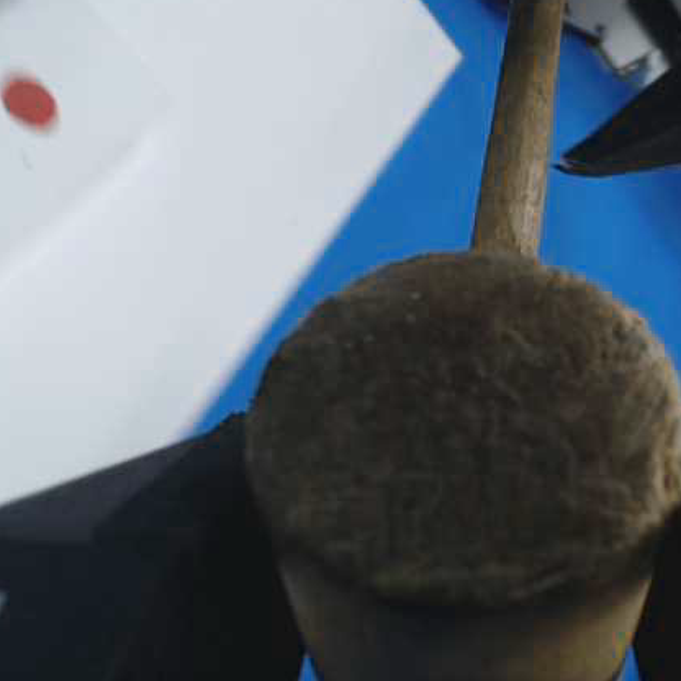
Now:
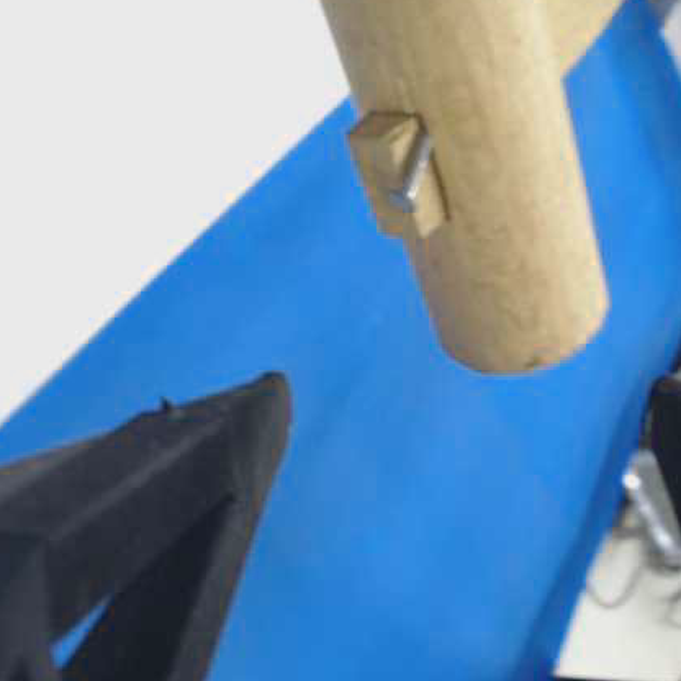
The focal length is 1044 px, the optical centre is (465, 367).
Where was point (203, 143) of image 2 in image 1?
[151, 359]
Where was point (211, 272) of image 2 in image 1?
hidden
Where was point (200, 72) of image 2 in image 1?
[135, 286]
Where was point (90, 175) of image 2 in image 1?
[27, 431]
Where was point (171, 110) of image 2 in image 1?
[108, 335]
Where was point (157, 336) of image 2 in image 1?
hidden
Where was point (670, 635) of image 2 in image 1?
out of view
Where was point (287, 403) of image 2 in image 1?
moved
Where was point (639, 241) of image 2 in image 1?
[662, 320]
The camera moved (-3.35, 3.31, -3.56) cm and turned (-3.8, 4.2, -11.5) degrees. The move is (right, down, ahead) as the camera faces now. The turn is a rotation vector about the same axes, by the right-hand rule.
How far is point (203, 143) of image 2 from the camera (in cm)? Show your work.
Match in image 1: (151, 359)
Lens distortion: small
Without the rotation = (151, 359) rotated by (3.8, -4.2, 11.5) degrees = (80, 217)
Disparity in x = 80 - 203 = -123 px
Pixels from centre = 80 - 465 = -385 px
Depth = (focal length × move right - pixels from centre × move ahead) / disparity = (1044 × (-3.35) - (-385) × (-3.56)) / (-123) = (-3497.4 - 1370.6) / (-123) = -4868 / (-123) = 39.6 cm
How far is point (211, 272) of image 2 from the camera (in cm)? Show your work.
Match in image 1: hidden, so can't triangulate
Depth by eye ≈ 39.0 cm
